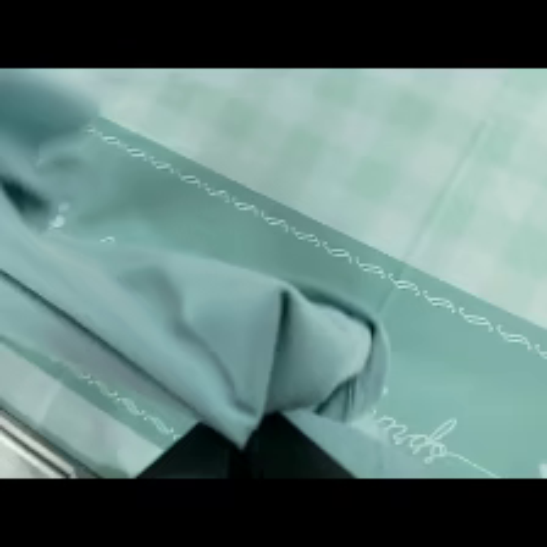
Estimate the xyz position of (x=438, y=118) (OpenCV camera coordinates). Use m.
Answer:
(0.200, -0.185, 0.559)

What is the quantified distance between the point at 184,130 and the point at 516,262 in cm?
35.4

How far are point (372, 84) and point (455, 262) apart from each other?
0.671 ft

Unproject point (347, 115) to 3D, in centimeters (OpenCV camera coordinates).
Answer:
(11.3, -19.2, 57.2)

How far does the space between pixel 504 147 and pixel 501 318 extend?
17.2cm

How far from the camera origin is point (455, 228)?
535 mm

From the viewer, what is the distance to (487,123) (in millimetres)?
551

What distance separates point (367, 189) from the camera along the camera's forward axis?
1.809ft

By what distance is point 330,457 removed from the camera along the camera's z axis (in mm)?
141

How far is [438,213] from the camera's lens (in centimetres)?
53.8

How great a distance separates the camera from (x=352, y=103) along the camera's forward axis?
575 mm

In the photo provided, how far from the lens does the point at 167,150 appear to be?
0.591m

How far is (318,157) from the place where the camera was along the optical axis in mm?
565

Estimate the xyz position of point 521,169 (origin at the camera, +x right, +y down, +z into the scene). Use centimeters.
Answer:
(27.3, -12.9, 54.0)

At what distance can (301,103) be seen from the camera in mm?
582

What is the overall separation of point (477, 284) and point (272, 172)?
22.5cm

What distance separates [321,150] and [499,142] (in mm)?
171

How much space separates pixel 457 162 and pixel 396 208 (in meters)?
0.076
